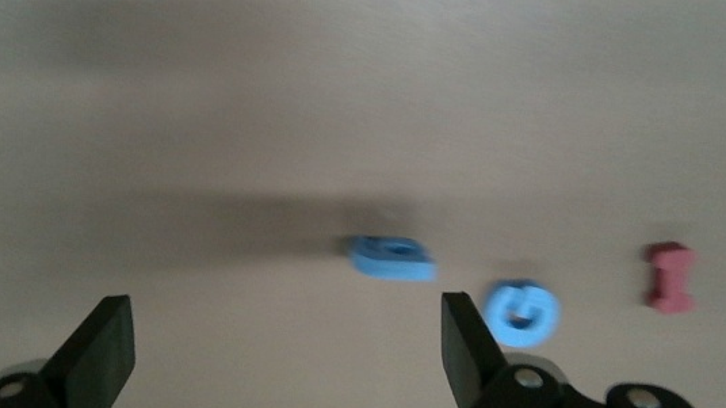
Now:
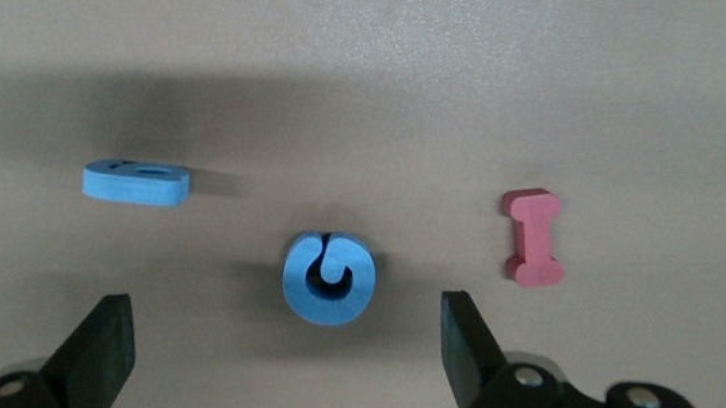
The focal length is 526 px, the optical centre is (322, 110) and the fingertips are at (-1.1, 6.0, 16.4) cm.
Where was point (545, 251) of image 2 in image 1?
[681, 289]
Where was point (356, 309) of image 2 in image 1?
[543, 336]
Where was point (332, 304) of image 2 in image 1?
[527, 333]
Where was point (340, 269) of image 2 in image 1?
[534, 309]
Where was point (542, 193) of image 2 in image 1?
[680, 248]
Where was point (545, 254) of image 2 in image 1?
[681, 291]
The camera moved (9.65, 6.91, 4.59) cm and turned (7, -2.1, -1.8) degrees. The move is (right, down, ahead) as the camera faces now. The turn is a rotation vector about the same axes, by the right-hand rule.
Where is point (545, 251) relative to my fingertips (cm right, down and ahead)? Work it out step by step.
Match in image 1: (681, 289)
Lens distortion: small
Corrected for the turn = (681, 289) rotated by (-7, 2.1, 1.8) degrees = (723, 383)
Parallax in x = 723 − 545 = 178 px
Pixels from centre = 723 − 322 = 401 px
Depth = (focal length × move right − pixels from centre × move ahead) ÷ parallax = (526 × 9.65 − 401 × 4.59) ÷ 178 = (5075.9 − 1840.59) ÷ 178 = 3235.31 ÷ 178 = 18.2 cm
Right of the camera = (x − centre x) × depth ÷ focal length = (545 − 322) × 18.2 ÷ 526 = 7.7 cm
Down from the camera = (y − centre y) × depth ÷ focal length = (251 − 110) × 18.2 ÷ 526 = 4.9 cm
From the fingertips = (right, down, depth) − fingertips = (7.7, 4.9, 18.2) − (-1.1, 6.0, 16.4) = (8.8, -1.1, 1.8) cm
Would the fingertips close on that exact spot? no
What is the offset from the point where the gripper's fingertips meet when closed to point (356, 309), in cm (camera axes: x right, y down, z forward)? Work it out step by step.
Match in image 1: (543, 336)
Lens distortion: small
Corrected for the turn = (543, 336) rotated by (-7, 2.1, 1.8) degrees = (573, 429)
Parallax in x = 573 − 356 = 217 px
Pixels from centre = 573 − 322 = 251 px
Depth = (focal length × move right − pixels from centre × move ahead) ÷ parallax = (526 × 9.65 − 251 × 4.59) ÷ 217 = (5075.9 − 1152.09) ÷ 217 = 3923.81 ÷ 217 = 18.1 cm
Right of the camera = (x − centre x) × depth ÷ focal length = (356 − 322) × 18.1 ÷ 526 = 1.2 cm
Down from the camera = (y − centre y) × depth ÷ focal length = (309 − 110) × 18.1 ÷ 526 = 6.8 cm
From the fingertips = (right, down, depth) − fingertips = (1.2, 6.8, 18.1) − (-1.1, 6.0, 16.4) = (2.3, 0.8, 1.7) cm
Would the fingertips close on that exact spot? no
